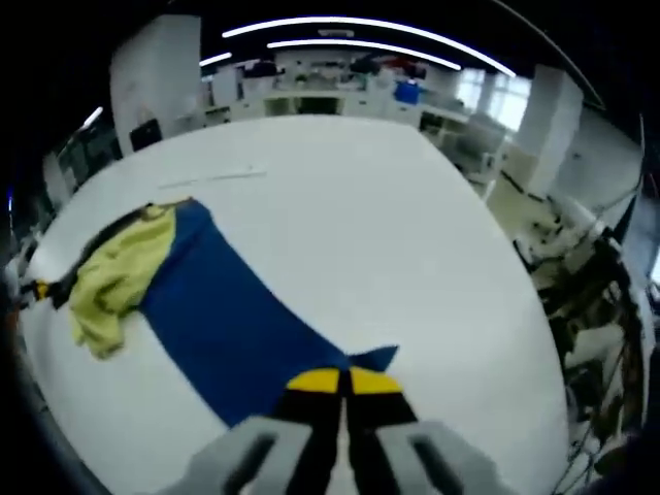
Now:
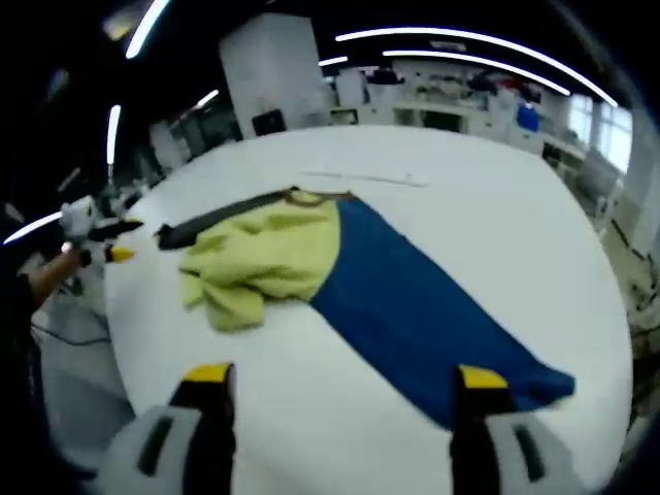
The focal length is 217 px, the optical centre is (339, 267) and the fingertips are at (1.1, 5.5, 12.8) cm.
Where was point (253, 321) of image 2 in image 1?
[116, 342]
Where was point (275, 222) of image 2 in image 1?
[128, 242]
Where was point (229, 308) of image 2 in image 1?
[99, 336]
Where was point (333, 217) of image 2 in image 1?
[170, 226]
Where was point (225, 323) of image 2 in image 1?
[99, 350]
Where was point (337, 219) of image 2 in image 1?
[173, 227]
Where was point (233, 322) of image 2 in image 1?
[102, 348]
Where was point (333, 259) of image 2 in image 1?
[159, 266]
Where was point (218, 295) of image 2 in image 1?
[91, 326]
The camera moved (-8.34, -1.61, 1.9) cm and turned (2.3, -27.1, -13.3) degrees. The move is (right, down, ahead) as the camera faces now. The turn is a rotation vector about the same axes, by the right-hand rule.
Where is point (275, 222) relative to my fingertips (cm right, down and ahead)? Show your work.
Same point in image 1: (128, 242)
Lens distortion: too large to triangulate
Depth ≈ 32.3 cm
Right of the camera ≈ -9.9 cm
Down from the camera ≈ -7.1 cm
Offset = (right, down, depth) - fingertips = (-9.9, -7.1, 32.3) - (1.1, 5.5, 12.8) = (-11.0, -12.6, 19.5) cm
Between the fingers? no
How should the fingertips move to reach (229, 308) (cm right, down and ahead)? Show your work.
Same point in image 1: (99, 336)
Lens distortion: too large to triangulate
Depth ≈ 20.6 cm
Right of the camera ≈ -11.6 cm
Down from the camera ≈ 4.4 cm
Offset = (right, down, depth) - fingertips = (-11.6, 4.4, 20.6) - (1.1, 5.5, 12.8) = (-12.7, -1.1, 7.8) cm
Between the fingers? no
